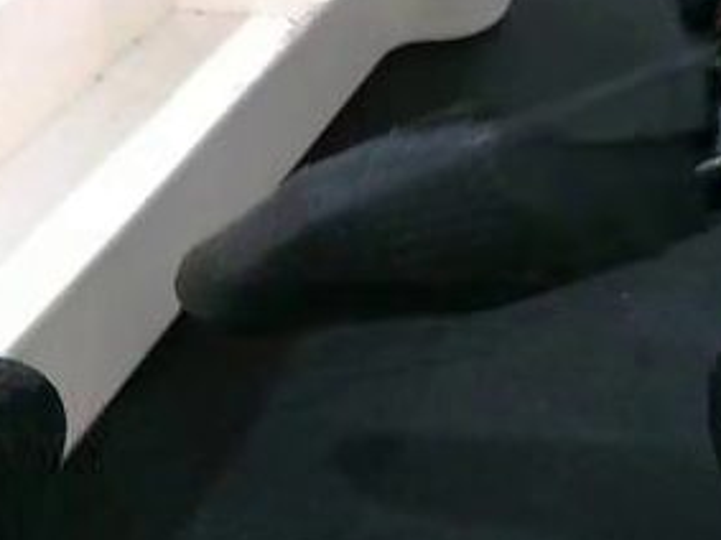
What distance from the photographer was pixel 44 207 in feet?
0.669

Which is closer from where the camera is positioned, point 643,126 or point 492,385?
point 643,126

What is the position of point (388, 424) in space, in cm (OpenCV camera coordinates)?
(0.5, 2.9, 19.2)

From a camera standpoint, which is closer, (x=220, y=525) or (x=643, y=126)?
(x=643, y=126)

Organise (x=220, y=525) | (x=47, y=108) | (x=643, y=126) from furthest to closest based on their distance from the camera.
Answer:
1. (x=47, y=108)
2. (x=220, y=525)
3. (x=643, y=126)

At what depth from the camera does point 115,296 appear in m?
0.159

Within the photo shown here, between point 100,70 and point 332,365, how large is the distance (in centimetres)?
9.0

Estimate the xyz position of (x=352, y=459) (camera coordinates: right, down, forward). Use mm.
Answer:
(-2, 34, 185)

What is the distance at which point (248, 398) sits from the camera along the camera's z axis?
0.625 feet

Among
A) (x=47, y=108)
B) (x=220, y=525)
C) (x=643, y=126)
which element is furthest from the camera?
(x=47, y=108)

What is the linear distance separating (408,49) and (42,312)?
15.1cm

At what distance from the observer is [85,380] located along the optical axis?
0.162m

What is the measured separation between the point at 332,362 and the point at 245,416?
0.021 m

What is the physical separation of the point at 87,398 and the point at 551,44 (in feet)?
0.546

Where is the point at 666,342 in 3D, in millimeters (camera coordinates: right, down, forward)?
(61, 15, 211)

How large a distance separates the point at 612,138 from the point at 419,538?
9.2 centimetres

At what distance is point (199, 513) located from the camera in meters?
0.174

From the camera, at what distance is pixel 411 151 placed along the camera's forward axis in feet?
0.386

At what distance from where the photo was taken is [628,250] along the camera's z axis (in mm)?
114

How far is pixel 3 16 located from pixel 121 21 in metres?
0.039

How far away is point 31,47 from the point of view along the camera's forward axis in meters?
0.209

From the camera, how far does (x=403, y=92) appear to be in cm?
25.5
